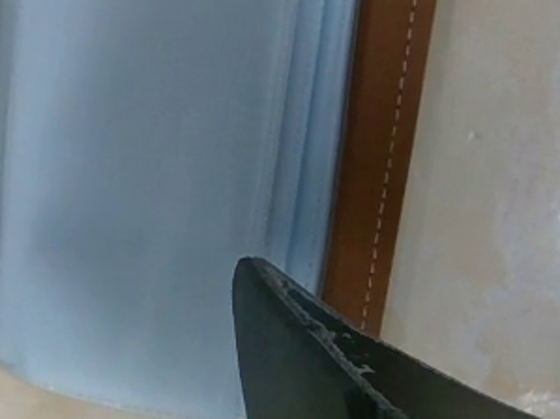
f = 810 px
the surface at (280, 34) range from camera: 15.0 centimeters
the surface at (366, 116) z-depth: 15.9 centimeters
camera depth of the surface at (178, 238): 16.0 centimeters
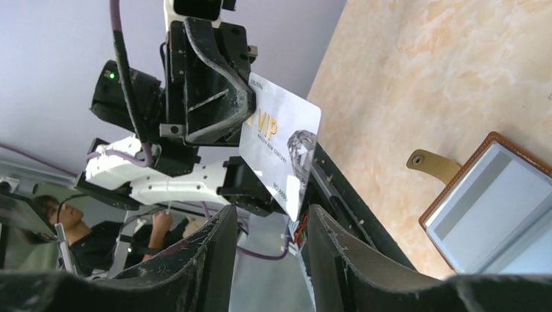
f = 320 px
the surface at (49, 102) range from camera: 70.6 centimeters
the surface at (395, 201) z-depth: 35.0 centimeters
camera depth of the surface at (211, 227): 10.9 centimeters
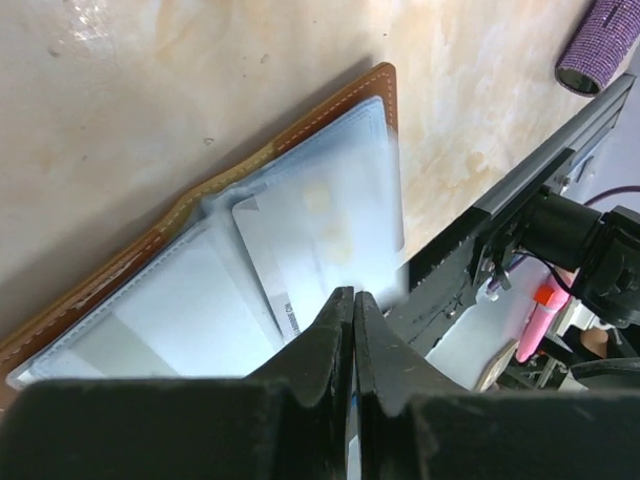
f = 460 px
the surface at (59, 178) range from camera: 10.6 centimeters
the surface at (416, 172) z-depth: 23.7 centimeters
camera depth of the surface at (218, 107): 12.8 centimeters
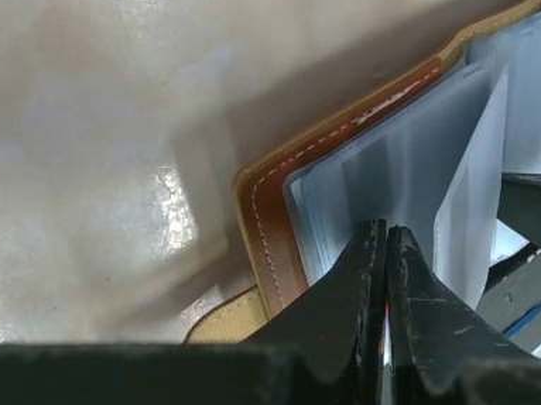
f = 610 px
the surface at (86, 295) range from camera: 13.8 centimeters
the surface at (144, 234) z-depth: 13.8 centimeters
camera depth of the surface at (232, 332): 17.5 centimeters
